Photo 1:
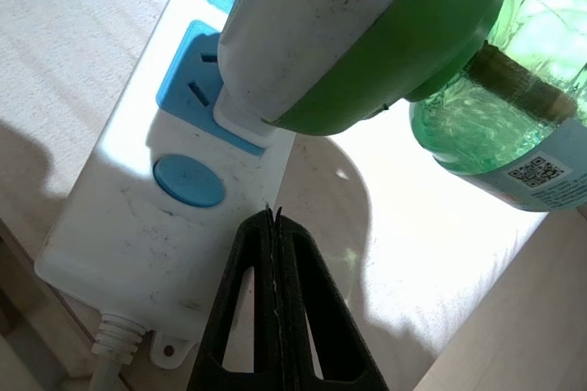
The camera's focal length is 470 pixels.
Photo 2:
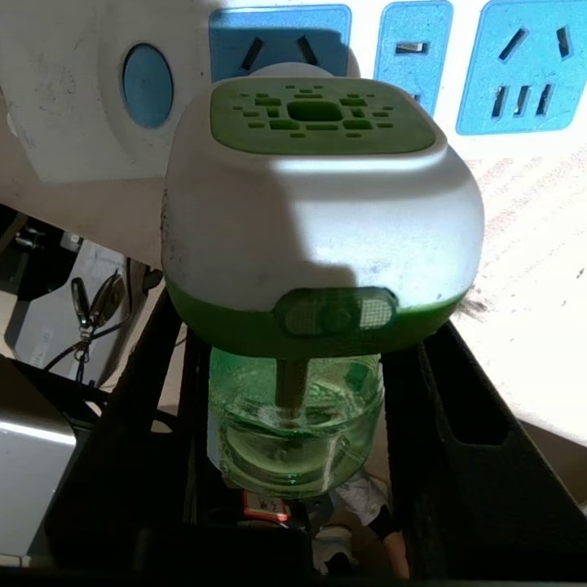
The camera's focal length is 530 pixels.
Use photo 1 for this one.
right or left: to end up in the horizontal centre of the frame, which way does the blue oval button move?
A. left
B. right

B.

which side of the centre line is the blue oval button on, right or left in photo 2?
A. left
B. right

A.

